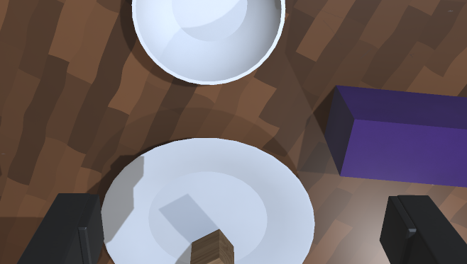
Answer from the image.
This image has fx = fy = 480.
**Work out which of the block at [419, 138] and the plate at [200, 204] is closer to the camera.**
the block

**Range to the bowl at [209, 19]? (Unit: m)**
0.408 m

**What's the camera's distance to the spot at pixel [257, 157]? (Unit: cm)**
45.6 cm

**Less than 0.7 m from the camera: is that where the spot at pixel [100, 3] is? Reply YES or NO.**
YES

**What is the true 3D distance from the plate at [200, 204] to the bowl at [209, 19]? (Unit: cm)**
19.3 cm

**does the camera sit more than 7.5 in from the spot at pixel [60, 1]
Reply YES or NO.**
YES

